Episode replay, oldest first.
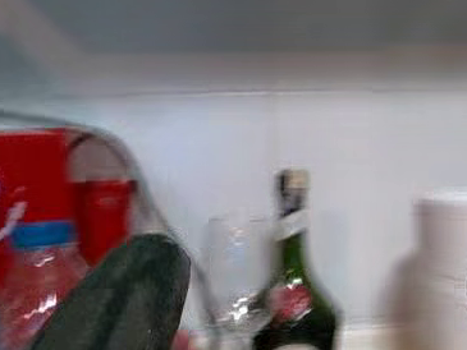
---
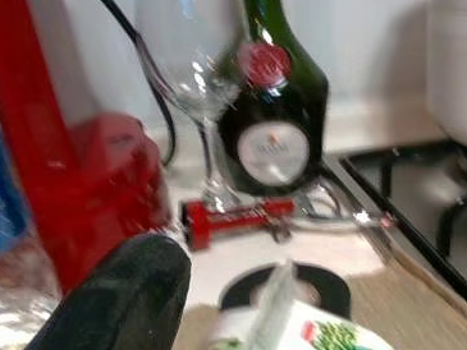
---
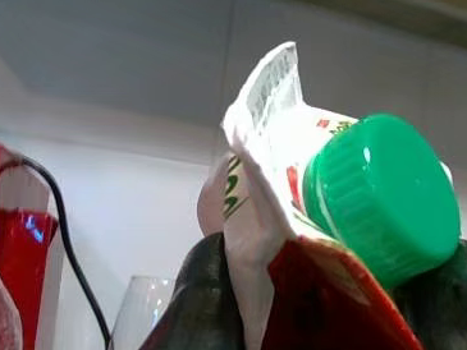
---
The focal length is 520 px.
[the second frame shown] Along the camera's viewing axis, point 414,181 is 41.2 centimetres out.
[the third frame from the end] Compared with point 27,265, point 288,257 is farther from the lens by 25.0 centimetres.
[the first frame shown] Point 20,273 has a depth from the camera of 27.9 centimetres.
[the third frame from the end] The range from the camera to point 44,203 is 42.4 centimetres.
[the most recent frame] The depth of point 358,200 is 6.9 centimetres.
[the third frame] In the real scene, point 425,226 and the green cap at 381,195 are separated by 0.9 centimetres, point to point.
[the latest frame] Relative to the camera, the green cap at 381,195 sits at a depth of 6.8 centimetres.
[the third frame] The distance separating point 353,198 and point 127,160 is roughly 53.8 centimetres.
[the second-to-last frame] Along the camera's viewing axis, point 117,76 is 48.1 centimetres out.
